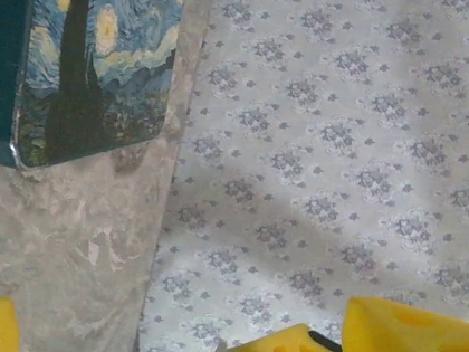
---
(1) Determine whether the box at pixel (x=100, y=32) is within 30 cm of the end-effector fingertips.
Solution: Yes.
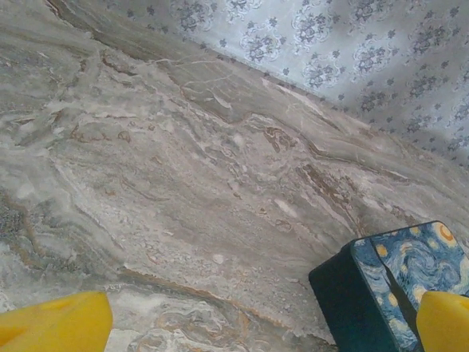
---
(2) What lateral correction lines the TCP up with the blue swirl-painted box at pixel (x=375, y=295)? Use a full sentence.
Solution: The off-center distance of the blue swirl-painted box at pixel (x=375, y=295) from the gripper centerline is 9.6 cm to the right.
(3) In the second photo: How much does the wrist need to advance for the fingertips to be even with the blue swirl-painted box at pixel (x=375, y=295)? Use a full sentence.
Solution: Only counting the approach direction, the blue swirl-painted box at pixel (x=375, y=295) is forward of the fingertip plane by 13.4 cm.
